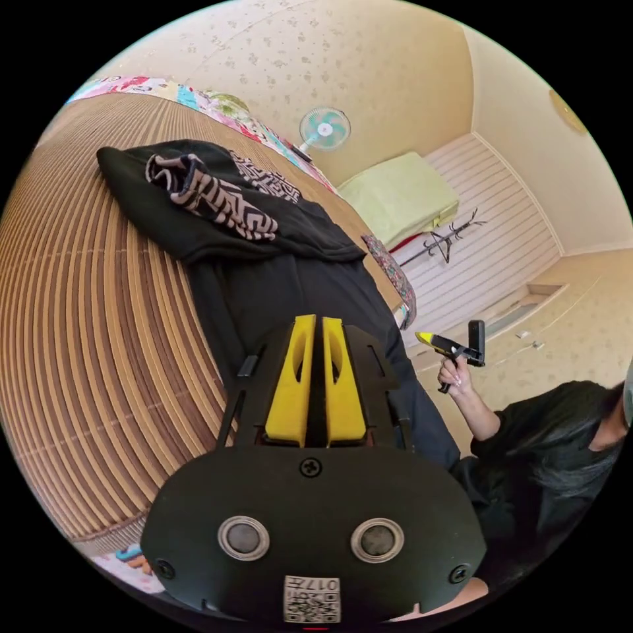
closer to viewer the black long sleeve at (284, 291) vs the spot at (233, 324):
spot at (233, 324)
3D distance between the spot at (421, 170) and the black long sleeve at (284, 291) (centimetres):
256.7
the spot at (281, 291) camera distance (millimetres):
198
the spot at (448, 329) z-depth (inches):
87.7
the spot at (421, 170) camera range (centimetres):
159.1
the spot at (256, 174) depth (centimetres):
29.5
